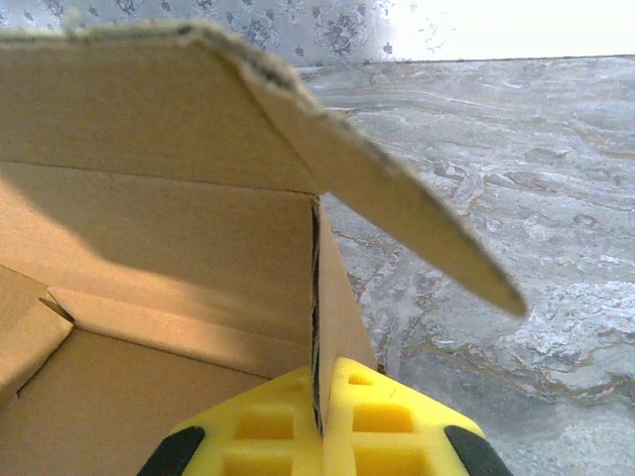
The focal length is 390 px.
The spot at pixel 15,251 has a depth from the camera of 17.1 cm.
The distance between the lens and the spot at pixel 330,35 is 48.4 cm.
The actual distance between the spot at pixel 585,82 and the spot at pixel 606,449 is close to 36.8 cm.
The spot at pixel 369,297 is farther from the camera than the spot at pixel 606,449 by 7.4 cm.
The distance from the spot at pixel 288,23 to the spot at pixel 50,377 is 45.5 cm.
The distance from the camera to the spot at pixel 288,23 is 48.6 cm.
